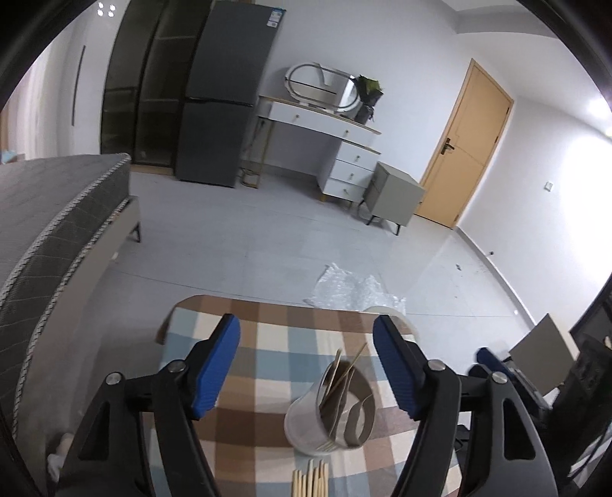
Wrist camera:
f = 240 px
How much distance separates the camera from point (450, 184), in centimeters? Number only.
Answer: 240.2
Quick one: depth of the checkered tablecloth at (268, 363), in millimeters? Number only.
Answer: 412
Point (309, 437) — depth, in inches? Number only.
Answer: 9.5
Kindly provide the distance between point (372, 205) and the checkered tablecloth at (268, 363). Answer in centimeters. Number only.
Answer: 165.0
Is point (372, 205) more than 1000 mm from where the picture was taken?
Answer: Yes
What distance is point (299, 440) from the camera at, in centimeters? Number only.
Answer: 27.4
